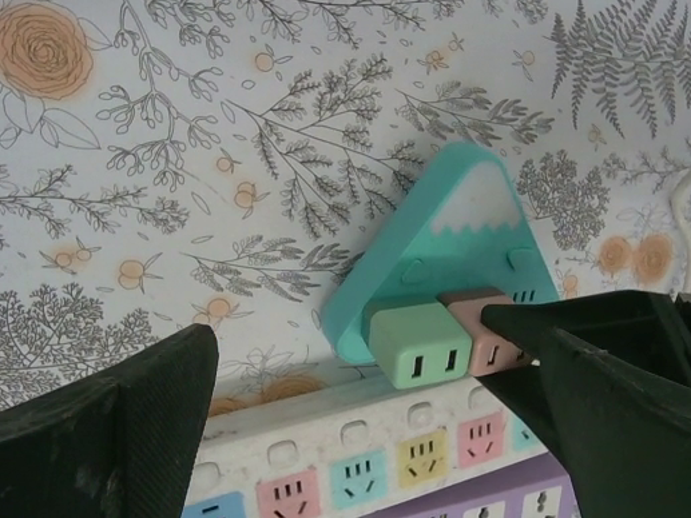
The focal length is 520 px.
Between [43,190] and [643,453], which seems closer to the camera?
[643,453]

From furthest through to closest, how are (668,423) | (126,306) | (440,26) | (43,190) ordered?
(440,26) > (126,306) > (43,190) > (668,423)

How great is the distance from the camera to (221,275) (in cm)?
28.4

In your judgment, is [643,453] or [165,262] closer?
[643,453]

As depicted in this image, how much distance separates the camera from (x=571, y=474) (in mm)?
120

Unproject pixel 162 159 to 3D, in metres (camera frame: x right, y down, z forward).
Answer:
(-0.089, -0.049, 0.262)

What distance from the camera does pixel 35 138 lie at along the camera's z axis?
0.243 metres

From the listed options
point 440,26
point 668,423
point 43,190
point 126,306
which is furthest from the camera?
point 440,26

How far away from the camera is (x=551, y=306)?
0.253m

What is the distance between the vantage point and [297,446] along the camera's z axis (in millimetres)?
287

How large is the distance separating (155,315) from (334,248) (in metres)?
0.102

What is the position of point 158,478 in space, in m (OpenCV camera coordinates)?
(-0.040, 0.047, 0.113)

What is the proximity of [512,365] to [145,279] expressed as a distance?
0.194 meters

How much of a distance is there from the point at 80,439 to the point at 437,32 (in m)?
0.276

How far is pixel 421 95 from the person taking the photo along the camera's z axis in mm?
298

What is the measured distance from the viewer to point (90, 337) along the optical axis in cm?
26.9

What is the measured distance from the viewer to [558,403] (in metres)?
0.129

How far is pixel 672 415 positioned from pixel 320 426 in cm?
23.0

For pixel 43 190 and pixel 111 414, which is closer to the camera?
pixel 111 414

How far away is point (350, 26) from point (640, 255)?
0.273 metres

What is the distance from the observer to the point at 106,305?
26.8 cm

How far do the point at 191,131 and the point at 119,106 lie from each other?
0.110 feet

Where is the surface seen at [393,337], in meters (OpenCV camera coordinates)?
(0.023, 0.037, 0.245)
